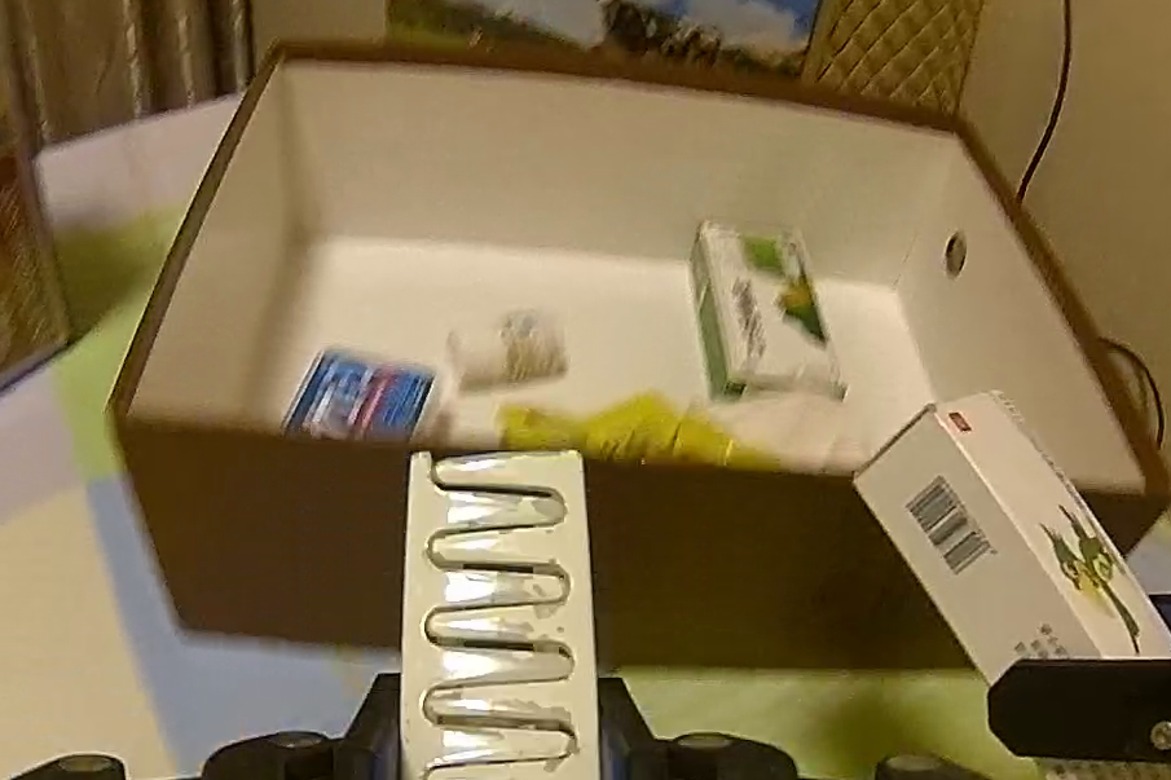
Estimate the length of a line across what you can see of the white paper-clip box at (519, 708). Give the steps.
Actual size ≈ 2.7 cm
Edge pixels: (400, 708), (598, 708)
Size in pixels = 598 - 400 = 198 px
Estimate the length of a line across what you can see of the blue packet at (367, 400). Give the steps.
Actual size ≈ 5.3 cm
Edge pixels: (299, 388), (427, 411)
Size in pixels = √((427 - 299)² + (411 - 388)²) = 130 px
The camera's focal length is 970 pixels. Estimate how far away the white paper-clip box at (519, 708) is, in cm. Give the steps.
Distance = focal length · actual size / size in pixels = 970 · 2.7 / 198 = 13.2 cm
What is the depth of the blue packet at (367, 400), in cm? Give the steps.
Distance = focal length · actual size / size in pixels = 970 · 5.3 / 130 = 39.5 cm
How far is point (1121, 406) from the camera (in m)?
0.305
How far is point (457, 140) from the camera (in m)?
0.455
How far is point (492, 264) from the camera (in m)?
0.499
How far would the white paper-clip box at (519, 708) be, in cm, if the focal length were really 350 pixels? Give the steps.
Distance = focal length · actual size / size in pixels = 350 · 2.7 / 198 = 4.8 cm
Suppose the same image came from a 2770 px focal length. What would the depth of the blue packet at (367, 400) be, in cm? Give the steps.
Distance = focal length · actual size / size in pixels = 2770 · 5.3 / 130 = 112.9 cm
